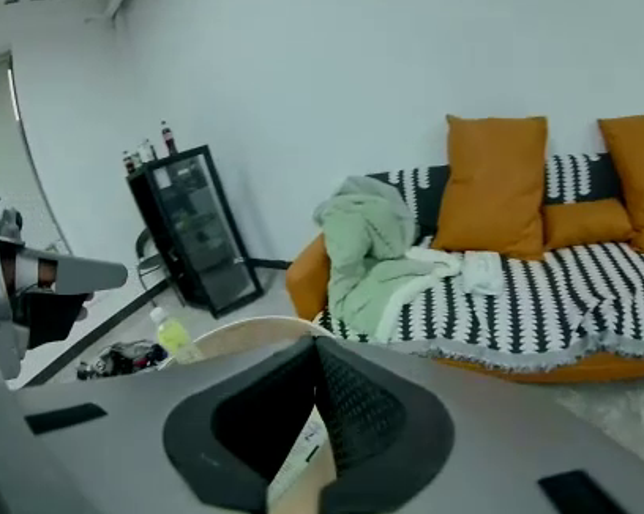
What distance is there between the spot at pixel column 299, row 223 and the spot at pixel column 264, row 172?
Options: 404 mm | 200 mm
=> 404 mm
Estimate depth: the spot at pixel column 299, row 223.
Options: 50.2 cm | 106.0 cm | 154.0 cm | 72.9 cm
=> 154.0 cm
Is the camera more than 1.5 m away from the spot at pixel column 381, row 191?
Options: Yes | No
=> No
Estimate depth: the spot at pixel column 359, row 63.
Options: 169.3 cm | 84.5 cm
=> 84.5 cm
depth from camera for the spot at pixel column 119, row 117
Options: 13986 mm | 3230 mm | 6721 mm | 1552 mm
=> 1552 mm
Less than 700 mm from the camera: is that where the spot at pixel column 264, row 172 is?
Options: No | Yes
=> No
